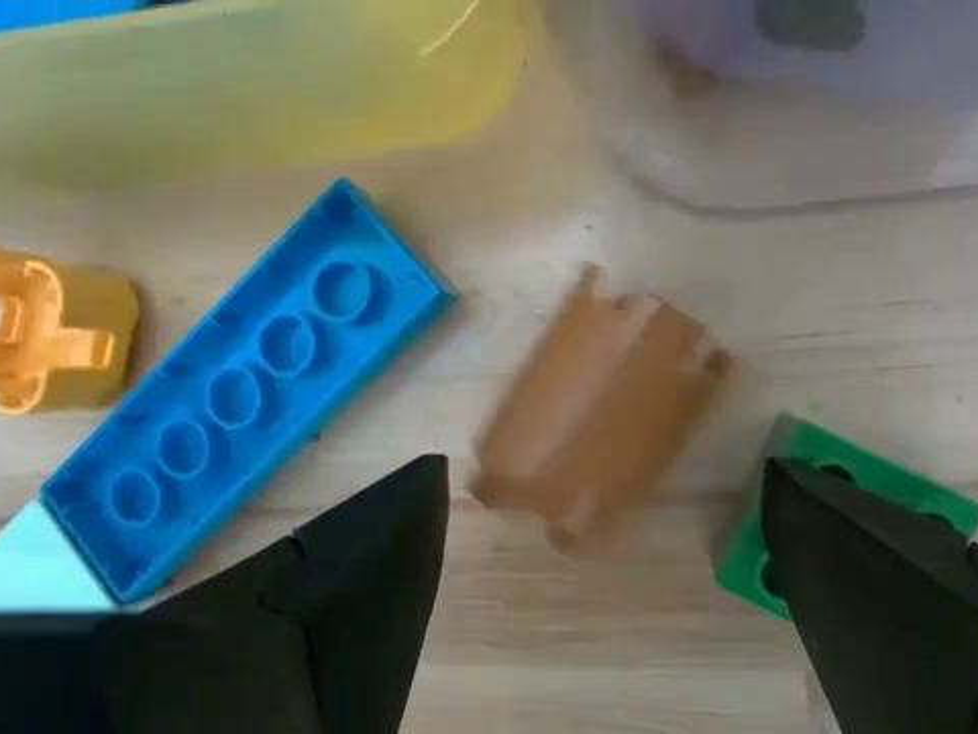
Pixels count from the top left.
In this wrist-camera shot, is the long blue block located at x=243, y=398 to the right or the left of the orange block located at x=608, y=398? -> left
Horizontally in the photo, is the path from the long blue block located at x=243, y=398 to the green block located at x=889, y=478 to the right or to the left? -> right
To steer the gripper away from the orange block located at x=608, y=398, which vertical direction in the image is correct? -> down
